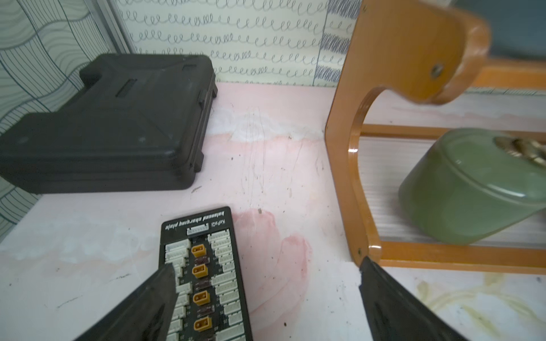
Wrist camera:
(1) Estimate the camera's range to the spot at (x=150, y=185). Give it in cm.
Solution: 21.4 cm
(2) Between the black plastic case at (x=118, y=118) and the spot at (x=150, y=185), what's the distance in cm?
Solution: 7.8 cm
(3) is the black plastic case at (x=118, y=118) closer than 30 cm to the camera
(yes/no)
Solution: Yes
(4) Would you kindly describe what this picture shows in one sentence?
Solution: A gripper's dark fingers reach over a pale, pink-stained surface holding a black plastic case, a black panel with white and orange parts, and a wooden rack with a green rounded container in it.
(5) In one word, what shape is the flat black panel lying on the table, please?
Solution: Rectangular
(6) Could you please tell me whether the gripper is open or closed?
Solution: The gripper is open.
